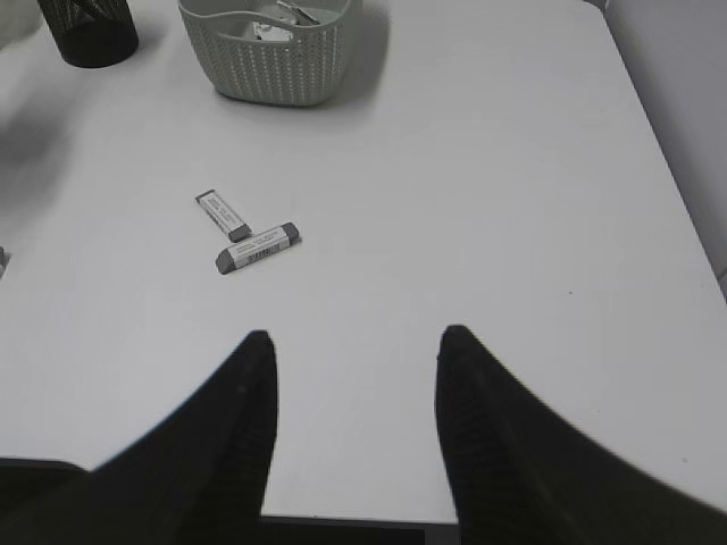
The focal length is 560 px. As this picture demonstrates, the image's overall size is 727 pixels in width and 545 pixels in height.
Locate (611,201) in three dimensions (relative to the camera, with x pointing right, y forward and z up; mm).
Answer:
(204, 465, 41)

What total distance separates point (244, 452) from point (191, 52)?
1.858 ft

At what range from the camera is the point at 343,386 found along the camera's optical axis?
0.358 metres

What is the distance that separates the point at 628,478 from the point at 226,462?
0.173 feet

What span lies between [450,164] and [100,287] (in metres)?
0.296

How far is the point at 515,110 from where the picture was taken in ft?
1.760

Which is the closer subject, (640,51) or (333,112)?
(333,112)

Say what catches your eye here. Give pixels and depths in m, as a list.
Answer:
- basket (273, 64): 0.482 m

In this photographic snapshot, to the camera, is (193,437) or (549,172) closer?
(193,437)

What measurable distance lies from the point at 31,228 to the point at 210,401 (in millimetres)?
417

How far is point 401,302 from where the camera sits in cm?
39.8

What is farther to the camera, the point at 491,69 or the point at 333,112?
the point at 491,69

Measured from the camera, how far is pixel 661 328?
391mm

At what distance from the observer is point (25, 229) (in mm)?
431

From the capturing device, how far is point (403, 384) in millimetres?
360

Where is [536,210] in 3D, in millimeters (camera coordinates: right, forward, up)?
(140, 457, 33)

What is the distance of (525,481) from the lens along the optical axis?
6.7 cm

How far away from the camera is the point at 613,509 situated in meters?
0.060
